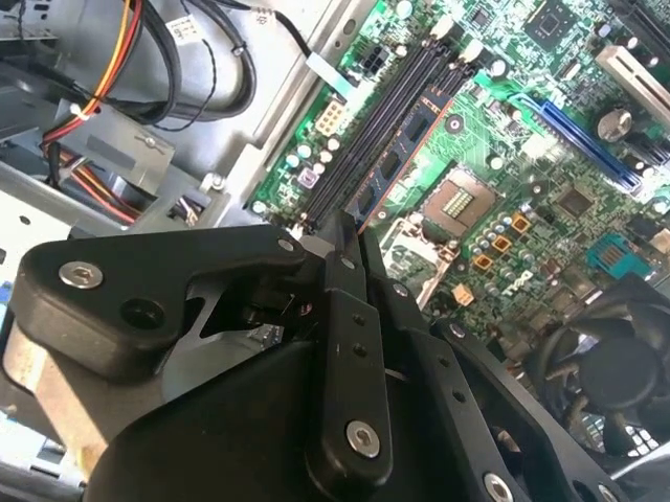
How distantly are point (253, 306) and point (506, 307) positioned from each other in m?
0.270

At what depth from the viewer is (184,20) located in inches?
9.16

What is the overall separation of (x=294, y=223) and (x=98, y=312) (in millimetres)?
222

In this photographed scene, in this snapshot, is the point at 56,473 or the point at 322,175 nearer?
the point at 56,473

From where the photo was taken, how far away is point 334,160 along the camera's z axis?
264 millimetres

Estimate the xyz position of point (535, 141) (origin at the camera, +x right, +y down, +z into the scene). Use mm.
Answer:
(129, -70, 263)

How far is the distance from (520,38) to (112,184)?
26.8 cm

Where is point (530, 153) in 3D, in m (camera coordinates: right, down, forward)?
(0.127, -0.063, 0.267)

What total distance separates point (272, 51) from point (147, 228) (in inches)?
5.15

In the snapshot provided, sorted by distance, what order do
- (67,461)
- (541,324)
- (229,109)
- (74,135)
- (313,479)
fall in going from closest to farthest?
(313,479) < (67,461) < (74,135) < (229,109) < (541,324)

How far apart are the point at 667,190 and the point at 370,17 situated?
0.759 feet

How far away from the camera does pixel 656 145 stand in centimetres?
25.9

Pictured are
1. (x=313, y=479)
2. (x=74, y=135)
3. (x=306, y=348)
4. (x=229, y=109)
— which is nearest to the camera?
(x=313, y=479)

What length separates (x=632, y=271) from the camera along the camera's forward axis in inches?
9.84

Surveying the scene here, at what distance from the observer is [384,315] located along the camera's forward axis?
11.2 centimetres

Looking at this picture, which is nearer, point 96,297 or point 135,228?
point 96,297

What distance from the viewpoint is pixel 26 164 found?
265 mm

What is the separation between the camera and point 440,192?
27.8 centimetres

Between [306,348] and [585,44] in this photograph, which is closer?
[306,348]

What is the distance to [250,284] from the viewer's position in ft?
0.340

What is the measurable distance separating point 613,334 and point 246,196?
24.9 centimetres

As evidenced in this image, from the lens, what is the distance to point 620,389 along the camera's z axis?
22.3 centimetres

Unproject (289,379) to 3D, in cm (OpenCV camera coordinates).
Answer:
(-0.8, 2.4, 7.7)
